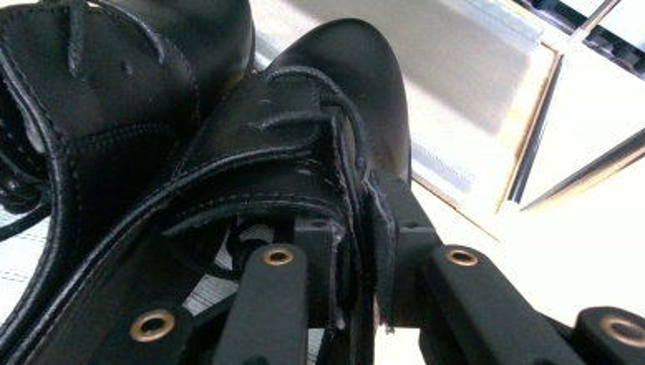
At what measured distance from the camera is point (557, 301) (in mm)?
213

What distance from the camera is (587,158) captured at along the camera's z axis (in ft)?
0.957

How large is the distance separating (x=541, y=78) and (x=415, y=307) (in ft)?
1.094

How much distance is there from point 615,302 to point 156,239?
0.875 ft

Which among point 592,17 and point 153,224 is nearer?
point 153,224

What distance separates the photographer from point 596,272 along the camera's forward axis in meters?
0.233

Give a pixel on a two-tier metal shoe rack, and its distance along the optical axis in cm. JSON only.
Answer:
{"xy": [461, 62], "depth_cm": 30.8}

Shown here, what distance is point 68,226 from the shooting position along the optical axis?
0.077 meters

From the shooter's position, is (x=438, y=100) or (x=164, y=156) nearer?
(x=164, y=156)

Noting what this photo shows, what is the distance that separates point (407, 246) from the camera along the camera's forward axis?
7.8 cm

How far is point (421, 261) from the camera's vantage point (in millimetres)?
77

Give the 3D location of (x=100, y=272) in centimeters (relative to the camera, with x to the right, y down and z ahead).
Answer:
(-5.0, 2.0, 7.9)

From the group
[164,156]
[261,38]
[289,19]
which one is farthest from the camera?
[289,19]

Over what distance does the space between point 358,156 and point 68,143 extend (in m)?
0.072

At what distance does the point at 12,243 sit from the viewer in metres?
0.148

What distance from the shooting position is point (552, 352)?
50 mm

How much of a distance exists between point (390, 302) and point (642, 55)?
2.024m

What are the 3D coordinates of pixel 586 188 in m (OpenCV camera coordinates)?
(0.122, 0.003, 0.169)
